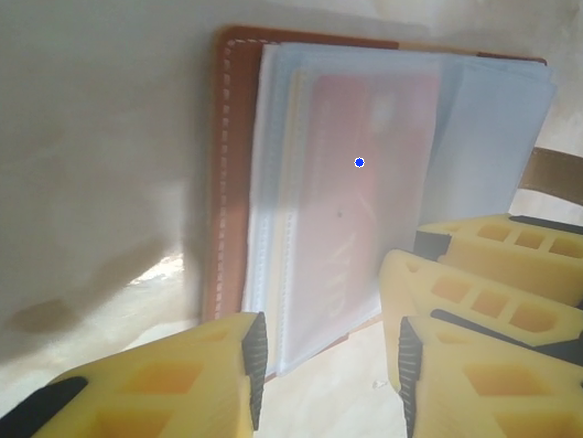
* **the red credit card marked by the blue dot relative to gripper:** right: 0.7cm, up: 2.2cm, forward: 4.2cm
